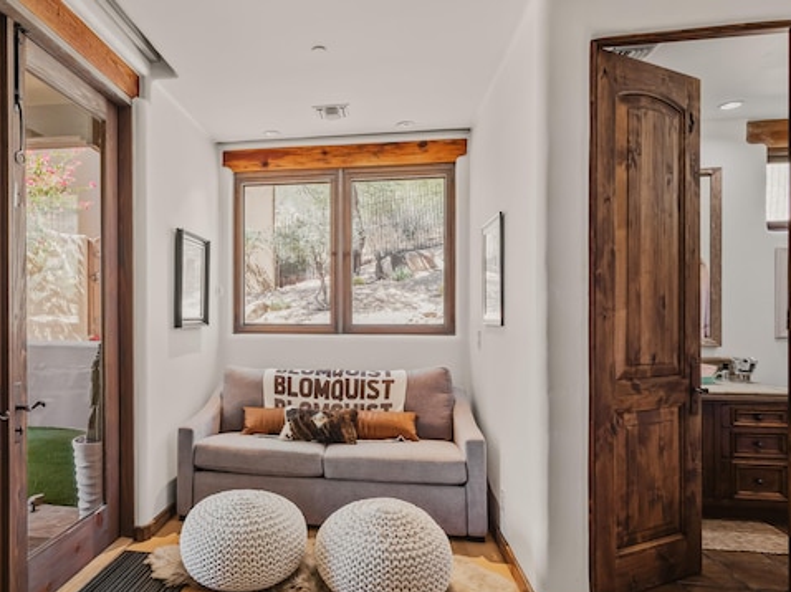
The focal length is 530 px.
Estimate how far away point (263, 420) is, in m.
3.684
